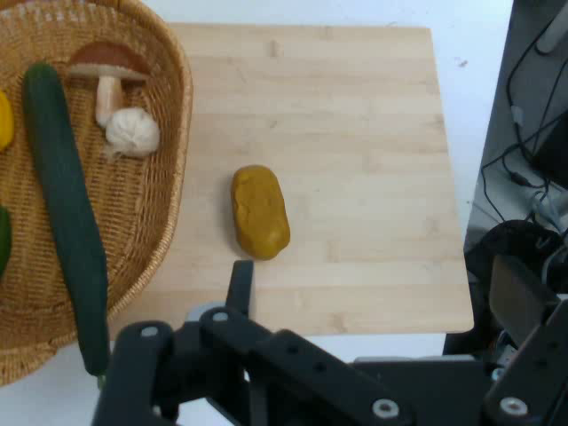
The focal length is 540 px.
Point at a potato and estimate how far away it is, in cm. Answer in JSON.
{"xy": [259, 213], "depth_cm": 49.3}
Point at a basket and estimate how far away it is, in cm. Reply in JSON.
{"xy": [174, 132], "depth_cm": 53.2}
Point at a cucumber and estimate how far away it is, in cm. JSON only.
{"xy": [66, 213], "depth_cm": 45.9}
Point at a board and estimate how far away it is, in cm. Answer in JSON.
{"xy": [373, 177], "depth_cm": 56.9}
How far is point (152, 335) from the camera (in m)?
0.129
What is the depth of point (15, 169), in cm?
53.1
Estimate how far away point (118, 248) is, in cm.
51.0
